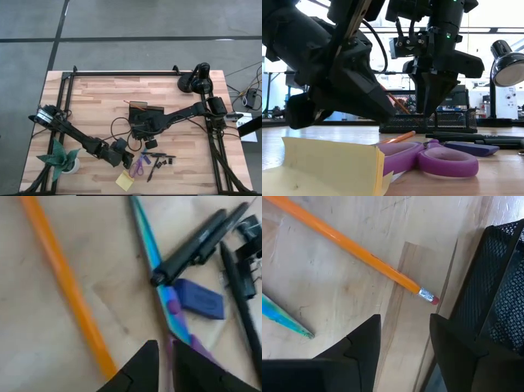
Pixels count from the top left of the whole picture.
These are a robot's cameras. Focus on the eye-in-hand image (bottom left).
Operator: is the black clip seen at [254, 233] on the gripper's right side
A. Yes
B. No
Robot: A
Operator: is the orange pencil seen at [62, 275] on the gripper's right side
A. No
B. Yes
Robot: A
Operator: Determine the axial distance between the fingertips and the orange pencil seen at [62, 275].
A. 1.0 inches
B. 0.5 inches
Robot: A
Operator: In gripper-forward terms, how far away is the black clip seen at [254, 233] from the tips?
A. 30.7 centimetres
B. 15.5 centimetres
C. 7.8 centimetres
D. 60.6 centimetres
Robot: B
